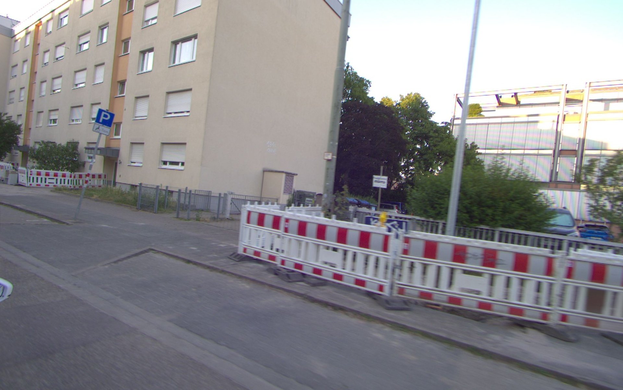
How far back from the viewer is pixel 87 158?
2389 cm

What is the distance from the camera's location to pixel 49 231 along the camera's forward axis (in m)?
7.61

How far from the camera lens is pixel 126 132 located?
2042 centimetres

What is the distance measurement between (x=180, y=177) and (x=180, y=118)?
3045 millimetres

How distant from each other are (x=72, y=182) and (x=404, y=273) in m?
24.6

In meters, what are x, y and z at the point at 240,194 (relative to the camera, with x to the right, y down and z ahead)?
(-4.15, -0.52, 18.28)

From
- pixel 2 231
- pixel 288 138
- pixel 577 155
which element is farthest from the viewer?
pixel 577 155

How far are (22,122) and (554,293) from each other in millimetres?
44558

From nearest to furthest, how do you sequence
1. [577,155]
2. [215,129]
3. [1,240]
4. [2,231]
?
[1,240] < [2,231] < [215,129] < [577,155]

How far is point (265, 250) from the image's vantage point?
25.7 ft

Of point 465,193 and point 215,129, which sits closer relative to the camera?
point 465,193

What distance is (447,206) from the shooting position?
847 centimetres

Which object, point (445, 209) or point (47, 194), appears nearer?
point (445, 209)

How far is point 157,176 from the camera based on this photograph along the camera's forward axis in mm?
18226

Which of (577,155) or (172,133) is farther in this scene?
(577,155)

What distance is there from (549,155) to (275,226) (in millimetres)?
42418

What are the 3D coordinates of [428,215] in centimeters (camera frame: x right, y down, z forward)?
(330, 33, 916)

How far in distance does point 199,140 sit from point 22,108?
3026 centimetres

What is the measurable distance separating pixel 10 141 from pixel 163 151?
18353 mm

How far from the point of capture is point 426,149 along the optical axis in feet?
120

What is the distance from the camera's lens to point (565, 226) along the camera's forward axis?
1099cm

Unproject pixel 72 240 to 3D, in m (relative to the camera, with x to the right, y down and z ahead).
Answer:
(-5.17, 0.77, 6.88)

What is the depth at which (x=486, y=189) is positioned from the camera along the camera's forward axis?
28.3 feet
